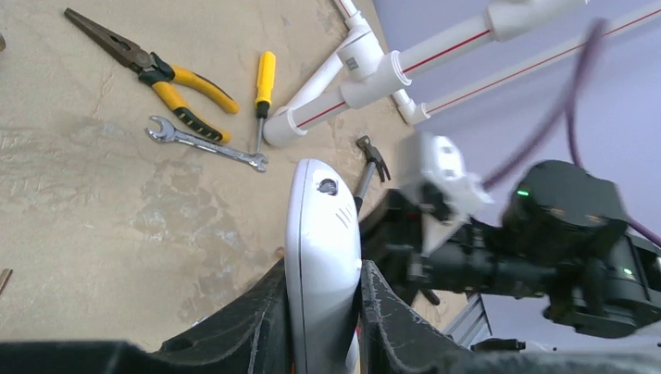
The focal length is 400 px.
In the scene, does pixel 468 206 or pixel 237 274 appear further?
pixel 237 274

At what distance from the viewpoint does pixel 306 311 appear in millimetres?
107

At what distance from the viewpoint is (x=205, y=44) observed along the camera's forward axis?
44.2 cm

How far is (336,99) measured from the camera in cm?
39.5

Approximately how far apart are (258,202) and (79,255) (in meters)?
0.18

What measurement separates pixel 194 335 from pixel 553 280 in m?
0.30

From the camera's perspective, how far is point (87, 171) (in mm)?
307

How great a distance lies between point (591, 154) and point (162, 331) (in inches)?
28.70

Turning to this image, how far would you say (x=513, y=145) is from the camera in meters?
0.77

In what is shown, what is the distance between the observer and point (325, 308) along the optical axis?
106 mm

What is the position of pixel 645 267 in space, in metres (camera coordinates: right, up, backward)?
(0.254, -0.064, -0.303)

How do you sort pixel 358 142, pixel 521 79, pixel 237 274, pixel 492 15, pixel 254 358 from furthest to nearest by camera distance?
pixel 521 79 > pixel 358 142 > pixel 237 274 > pixel 492 15 > pixel 254 358

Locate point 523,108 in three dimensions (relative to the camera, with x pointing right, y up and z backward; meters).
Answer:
(0.373, 0.151, -0.752)

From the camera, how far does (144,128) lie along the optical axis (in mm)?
354

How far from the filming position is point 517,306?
31.30 inches

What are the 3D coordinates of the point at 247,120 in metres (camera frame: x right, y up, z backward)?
(-0.093, 0.074, -0.456)

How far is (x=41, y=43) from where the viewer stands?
31.1 cm

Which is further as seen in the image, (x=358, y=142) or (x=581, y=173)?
(x=358, y=142)

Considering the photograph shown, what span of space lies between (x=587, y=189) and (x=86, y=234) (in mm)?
350

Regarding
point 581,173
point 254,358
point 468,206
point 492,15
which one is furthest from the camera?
point 492,15

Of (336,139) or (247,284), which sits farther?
(336,139)

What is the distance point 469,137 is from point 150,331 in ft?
2.31

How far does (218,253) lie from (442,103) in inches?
21.40
